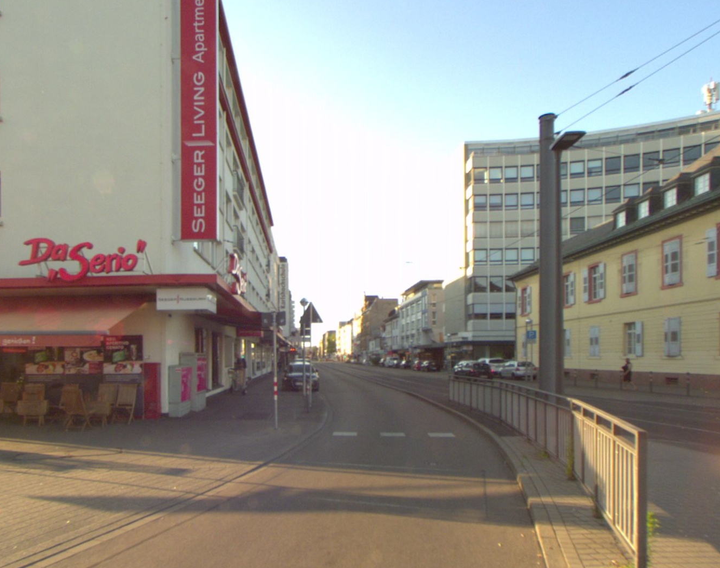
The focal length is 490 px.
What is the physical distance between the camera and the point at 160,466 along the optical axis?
7094mm

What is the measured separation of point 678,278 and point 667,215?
3484 millimetres

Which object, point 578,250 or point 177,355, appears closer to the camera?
point 177,355

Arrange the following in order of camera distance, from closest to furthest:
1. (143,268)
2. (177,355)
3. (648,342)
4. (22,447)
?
(22,447) < (143,268) < (177,355) < (648,342)

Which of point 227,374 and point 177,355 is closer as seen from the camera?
point 177,355

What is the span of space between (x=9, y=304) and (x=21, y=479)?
23.6 ft

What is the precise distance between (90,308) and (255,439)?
5.36 m

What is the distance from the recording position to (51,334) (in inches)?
347

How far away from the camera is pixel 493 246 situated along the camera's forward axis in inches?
2461

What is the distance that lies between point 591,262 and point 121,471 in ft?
119

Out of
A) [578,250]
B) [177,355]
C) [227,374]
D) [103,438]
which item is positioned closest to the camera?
[103,438]

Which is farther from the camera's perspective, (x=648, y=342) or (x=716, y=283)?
(x=648, y=342)

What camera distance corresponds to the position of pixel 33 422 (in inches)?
397

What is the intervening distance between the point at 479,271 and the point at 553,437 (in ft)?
184

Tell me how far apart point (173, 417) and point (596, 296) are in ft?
106

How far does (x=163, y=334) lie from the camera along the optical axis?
12.1 m

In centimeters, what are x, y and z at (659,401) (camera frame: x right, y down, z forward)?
(1116, 465, 2068)

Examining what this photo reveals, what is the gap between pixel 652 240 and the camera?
1248 inches

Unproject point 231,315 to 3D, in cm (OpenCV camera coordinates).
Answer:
(-402, 93, 1458)

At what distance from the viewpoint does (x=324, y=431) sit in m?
11.3

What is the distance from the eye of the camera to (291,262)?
65517 millimetres

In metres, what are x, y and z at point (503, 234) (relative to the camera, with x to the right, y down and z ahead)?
(15.78, -5.22, 62.87)

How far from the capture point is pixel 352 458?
812 centimetres
